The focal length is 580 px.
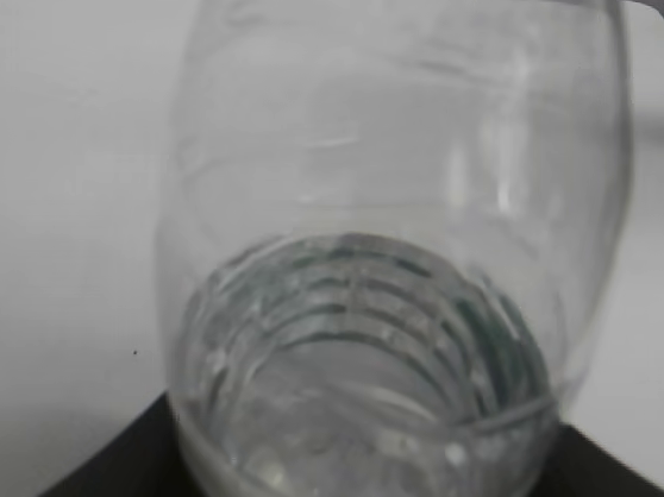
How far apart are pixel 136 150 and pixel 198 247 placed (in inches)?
3.53

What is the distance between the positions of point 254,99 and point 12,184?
13.7 cm

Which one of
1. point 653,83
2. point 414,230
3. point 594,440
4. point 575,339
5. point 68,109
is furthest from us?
point 653,83

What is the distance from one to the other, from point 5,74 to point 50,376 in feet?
0.850

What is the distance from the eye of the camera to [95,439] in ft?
0.573

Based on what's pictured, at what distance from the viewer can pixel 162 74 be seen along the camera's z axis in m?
0.380

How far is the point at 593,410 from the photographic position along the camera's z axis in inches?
7.52

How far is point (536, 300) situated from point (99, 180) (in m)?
0.206

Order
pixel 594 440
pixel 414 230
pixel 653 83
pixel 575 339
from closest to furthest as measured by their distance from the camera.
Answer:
pixel 594 440, pixel 575 339, pixel 414 230, pixel 653 83

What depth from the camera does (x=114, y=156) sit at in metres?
0.298

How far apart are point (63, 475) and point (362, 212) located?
0.159 m

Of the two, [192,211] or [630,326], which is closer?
[630,326]

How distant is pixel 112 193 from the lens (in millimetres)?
273

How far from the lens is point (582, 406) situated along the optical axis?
193 mm

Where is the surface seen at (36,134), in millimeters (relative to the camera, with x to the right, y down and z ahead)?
(-157, -61, 312)

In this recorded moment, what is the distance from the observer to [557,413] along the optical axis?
0.194 metres

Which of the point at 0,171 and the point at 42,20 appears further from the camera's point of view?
the point at 42,20

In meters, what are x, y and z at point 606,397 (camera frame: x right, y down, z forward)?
(0.090, 0.049, 0.195)

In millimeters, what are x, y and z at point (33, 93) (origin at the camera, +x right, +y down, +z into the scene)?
(-178, -93, 349)

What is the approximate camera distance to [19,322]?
8.18 inches

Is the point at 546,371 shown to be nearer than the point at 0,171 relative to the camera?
Yes

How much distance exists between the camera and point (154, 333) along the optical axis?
20.8 centimetres
